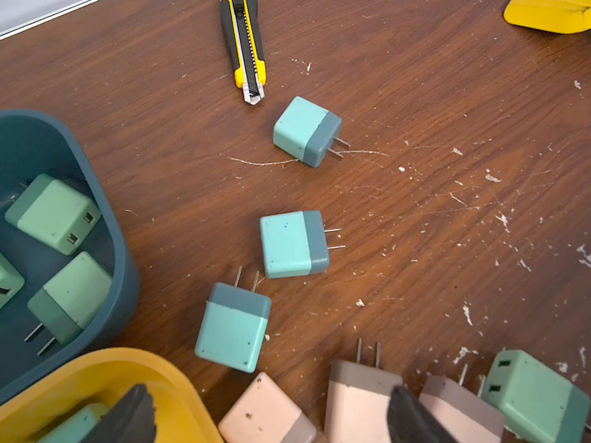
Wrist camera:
How far do I need to slide sideways to line up with the dark teal plastic box located at (125, 265)? 0.077 m left
How far do I need to slide sideways to line up with the yellow plastic box located at (116, 360)? 0.074 m left
